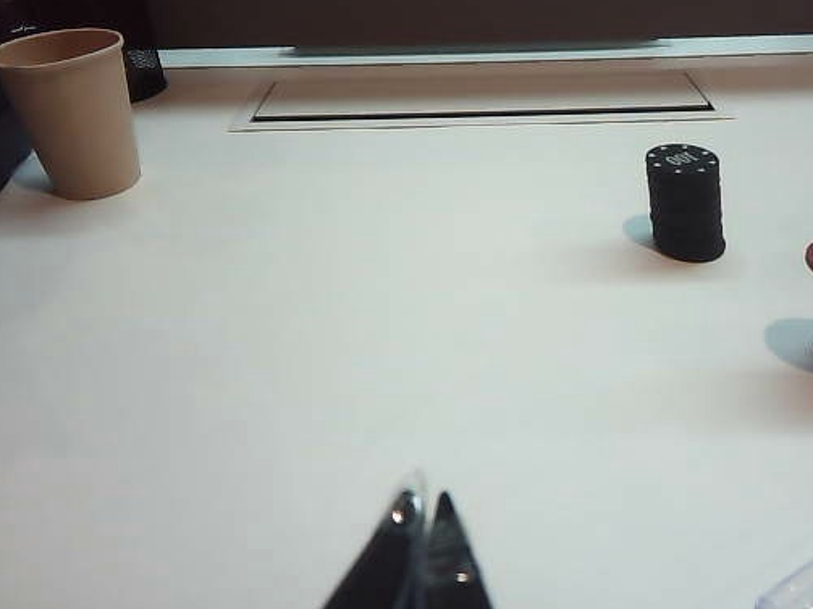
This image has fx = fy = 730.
<question>Along the tool's pointing axis, how far past the tip is the paper cup seen at 62,76?</question>
<answer>14.0 in</answer>
<question>If you want to line up with the paper cup seen at 62,76, is it a left or a right move?</question>
<answer>left</answer>
